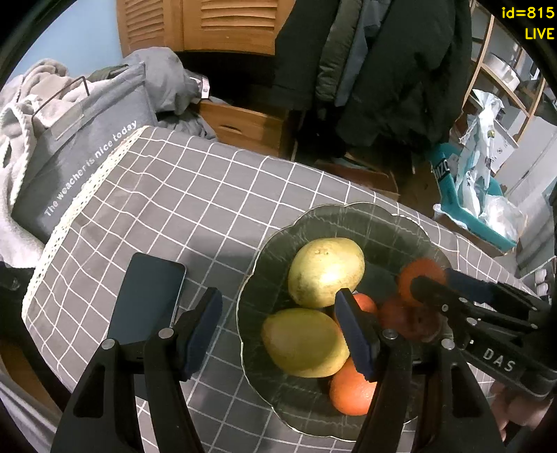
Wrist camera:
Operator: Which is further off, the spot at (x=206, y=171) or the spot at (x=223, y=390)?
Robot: the spot at (x=206, y=171)
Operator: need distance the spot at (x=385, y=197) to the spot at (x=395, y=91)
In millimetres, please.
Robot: 247 mm
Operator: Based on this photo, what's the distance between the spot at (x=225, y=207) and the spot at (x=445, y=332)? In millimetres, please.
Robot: 301 mm
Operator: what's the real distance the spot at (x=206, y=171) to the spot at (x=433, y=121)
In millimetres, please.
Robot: 523 mm
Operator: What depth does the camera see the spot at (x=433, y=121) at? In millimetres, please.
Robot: 361 mm
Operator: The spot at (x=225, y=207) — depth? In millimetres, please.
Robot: 261 mm
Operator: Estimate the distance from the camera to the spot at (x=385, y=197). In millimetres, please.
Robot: 277 mm
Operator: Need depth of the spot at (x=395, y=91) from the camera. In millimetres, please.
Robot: 306 mm
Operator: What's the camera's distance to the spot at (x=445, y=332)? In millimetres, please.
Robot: 159 mm
